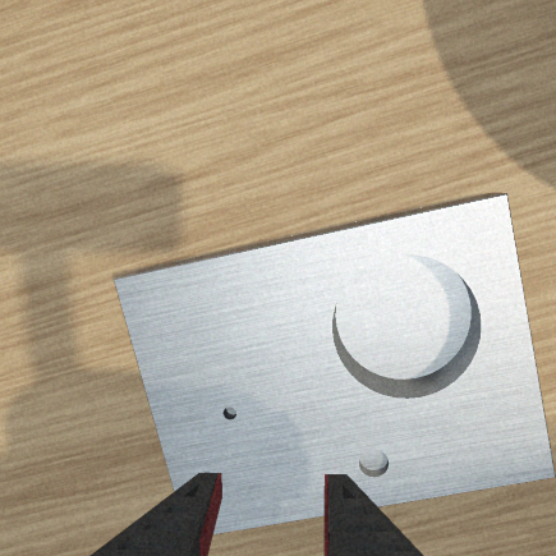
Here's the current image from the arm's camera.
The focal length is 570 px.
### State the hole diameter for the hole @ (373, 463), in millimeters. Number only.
10

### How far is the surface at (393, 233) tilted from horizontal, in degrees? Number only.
0

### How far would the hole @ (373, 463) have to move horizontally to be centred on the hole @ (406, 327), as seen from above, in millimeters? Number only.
47

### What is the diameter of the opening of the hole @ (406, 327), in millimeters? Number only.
47

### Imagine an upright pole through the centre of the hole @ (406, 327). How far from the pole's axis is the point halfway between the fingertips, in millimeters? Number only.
43

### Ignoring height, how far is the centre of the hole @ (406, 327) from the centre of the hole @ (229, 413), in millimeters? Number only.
64

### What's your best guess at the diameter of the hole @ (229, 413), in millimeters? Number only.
4

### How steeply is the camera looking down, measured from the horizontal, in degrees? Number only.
77

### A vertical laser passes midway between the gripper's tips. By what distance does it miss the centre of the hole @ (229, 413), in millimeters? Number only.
24

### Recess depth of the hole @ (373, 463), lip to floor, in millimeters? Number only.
4

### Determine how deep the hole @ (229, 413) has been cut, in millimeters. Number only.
4

